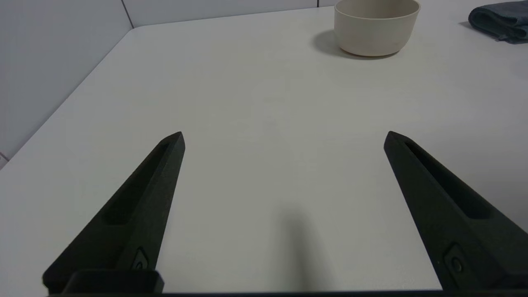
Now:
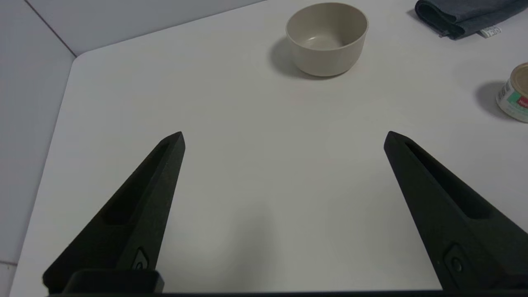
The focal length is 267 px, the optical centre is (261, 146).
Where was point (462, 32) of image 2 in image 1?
[522, 35]
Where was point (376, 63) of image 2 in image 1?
[424, 54]
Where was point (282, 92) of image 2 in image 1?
[321, 66]
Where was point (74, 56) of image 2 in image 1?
[131, 27]
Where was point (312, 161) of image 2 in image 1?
[344, 118]
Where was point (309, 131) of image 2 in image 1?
[345, 95]
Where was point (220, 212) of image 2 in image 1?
[234, 146]
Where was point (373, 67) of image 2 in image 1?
[420, 56]
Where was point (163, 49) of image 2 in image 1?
[212, 30]
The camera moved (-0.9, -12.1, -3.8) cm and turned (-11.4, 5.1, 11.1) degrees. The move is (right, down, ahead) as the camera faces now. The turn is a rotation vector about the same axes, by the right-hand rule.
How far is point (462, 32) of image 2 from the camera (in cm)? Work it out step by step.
Match in image 1: (522, 35)
Lens distortion: small
Corrected for the turn = (522, 35) rotated by (11.4, -5.1, -11.1) degrees = (476, -72)
Disparity in y = -72 - 32 = -104 px
Pixels from centre = -72 - 146 = -218 px
Depth = (focal length * move down - pixels from centre * move ahead) / disparity = (267 * (-12.1) - (-218) * (-3.8)) / (-104) = (-3230.7 - 828.4) / (-104) = -4059.1 / (-104) = 39.0 cm
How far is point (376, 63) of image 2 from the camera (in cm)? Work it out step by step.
Match in image 1: (424, 54)
Lens distortion: small
Corrected for the turn = (424, 54) rotated by (11.4, -5.1, -11.1) degrees = (381, -35)
Disparity in y = -35 - 63 = -98 px
Pixels from centre = -35 - 146 = -181 px
Depth = (focal length * move down - pixels from centre * move ahead) / disparity = (267 * (-12.1) - (-181) * (-3.8)) / (-98) = (-3230.7 - 687.8) / (-98) = -3918.5 / (-98) = 40.0 cm
